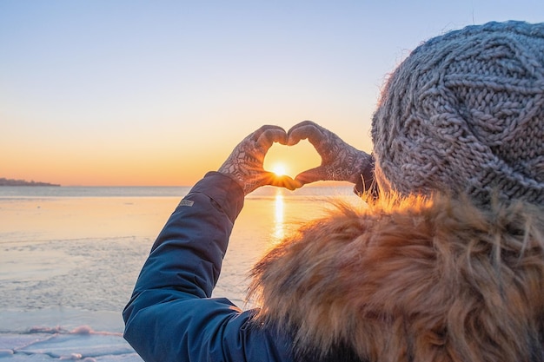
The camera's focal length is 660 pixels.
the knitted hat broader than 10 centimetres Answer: Yes.
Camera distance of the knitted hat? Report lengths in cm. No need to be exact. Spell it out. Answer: Seventy-four centimetres.
